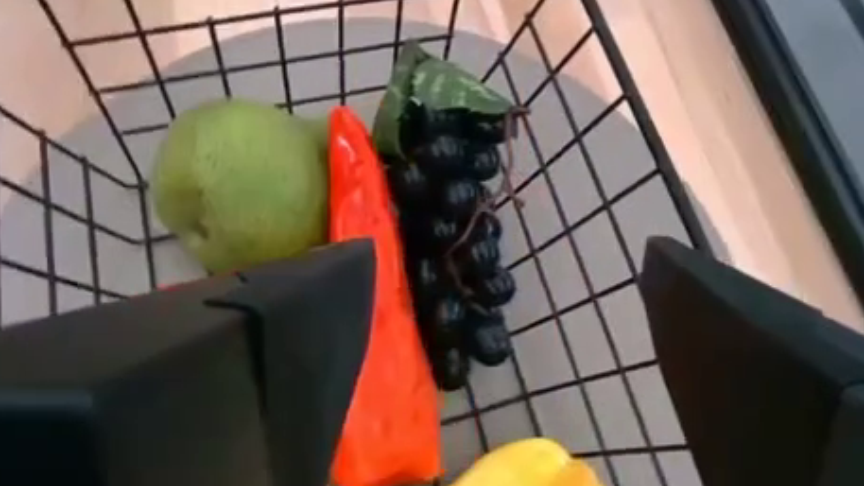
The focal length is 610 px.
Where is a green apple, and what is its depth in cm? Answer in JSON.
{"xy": [237, 184], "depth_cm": 23.0}
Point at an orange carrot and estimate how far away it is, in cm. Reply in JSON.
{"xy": [386, 345], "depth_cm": 21.5}
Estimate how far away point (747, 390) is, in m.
0.073
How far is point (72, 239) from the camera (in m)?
0.281
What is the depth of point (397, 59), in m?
0.269
